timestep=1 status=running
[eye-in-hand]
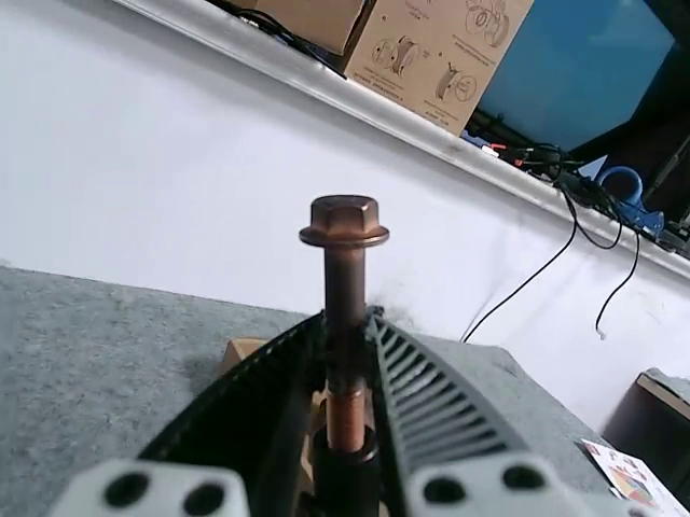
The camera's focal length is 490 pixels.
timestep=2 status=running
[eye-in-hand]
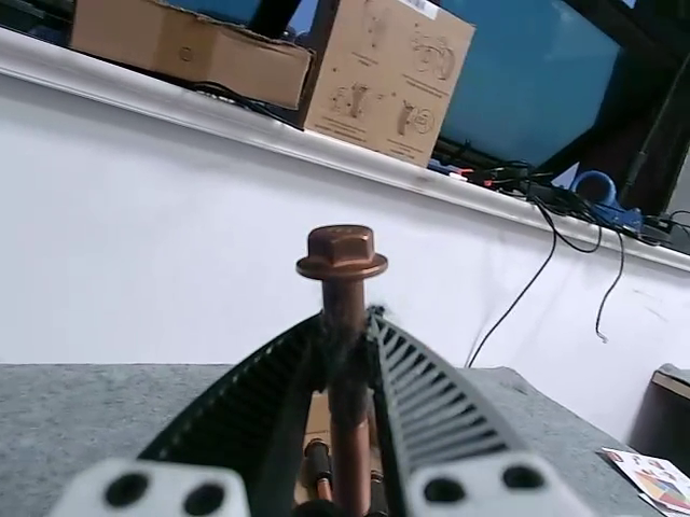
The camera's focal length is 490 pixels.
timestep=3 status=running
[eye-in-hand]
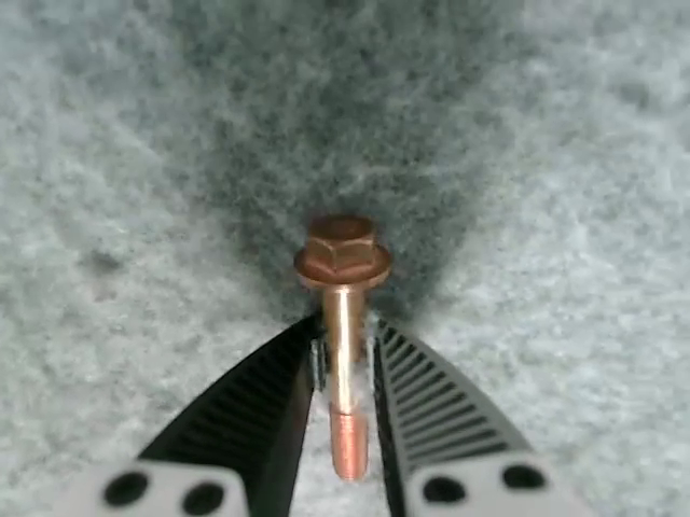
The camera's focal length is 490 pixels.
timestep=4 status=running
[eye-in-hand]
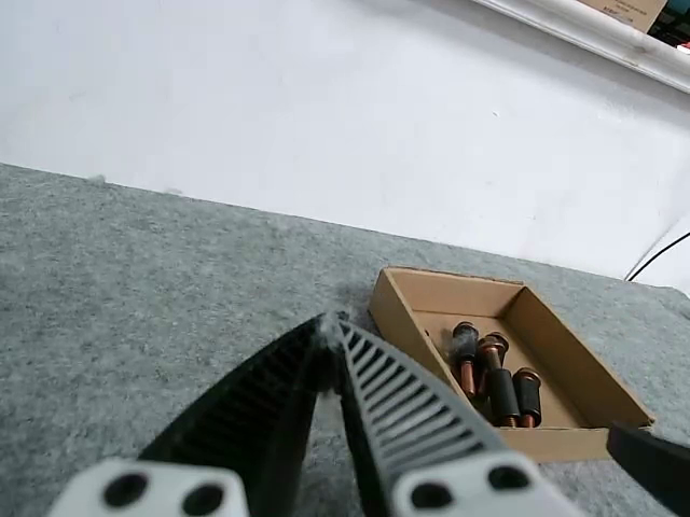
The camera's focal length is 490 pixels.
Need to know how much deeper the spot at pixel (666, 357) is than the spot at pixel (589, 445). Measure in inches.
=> About 7.4 in
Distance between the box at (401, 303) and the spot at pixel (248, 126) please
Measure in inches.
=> About 8.6 in
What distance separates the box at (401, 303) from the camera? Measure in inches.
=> About 13.8 in
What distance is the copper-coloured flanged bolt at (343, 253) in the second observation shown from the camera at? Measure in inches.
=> About 4.8 in
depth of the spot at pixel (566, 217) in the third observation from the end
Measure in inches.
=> About 27.9 in
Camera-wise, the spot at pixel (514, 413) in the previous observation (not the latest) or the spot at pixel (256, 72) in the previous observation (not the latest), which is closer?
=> The spot at pixel (256, 72) in the previous observation (not the latest)
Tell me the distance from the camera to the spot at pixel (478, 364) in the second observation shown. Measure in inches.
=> About 29.7 in
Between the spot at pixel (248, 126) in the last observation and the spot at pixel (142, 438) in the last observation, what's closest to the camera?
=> The spot at pixel (142, 438) in the last observation
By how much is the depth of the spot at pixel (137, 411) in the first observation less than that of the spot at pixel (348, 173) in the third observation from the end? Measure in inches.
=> 8.2 in
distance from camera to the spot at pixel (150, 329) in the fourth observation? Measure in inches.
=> About 12.0 in
